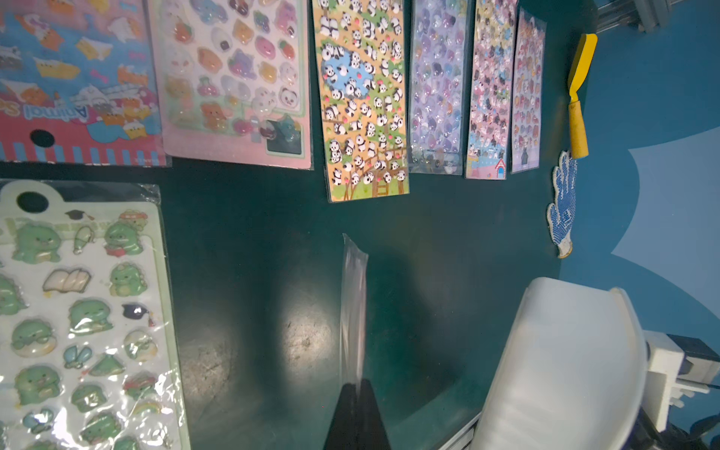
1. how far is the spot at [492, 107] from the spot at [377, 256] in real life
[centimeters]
approximately 26.2 centimeters
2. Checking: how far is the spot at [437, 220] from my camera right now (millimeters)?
approximately 308 millimeters
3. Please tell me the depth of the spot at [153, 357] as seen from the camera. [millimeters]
approximately 159 millimeters
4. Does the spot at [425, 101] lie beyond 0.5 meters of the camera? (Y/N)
N
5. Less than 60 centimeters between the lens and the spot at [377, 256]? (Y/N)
Y
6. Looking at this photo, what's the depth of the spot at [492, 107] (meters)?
approximately 0.343 meters
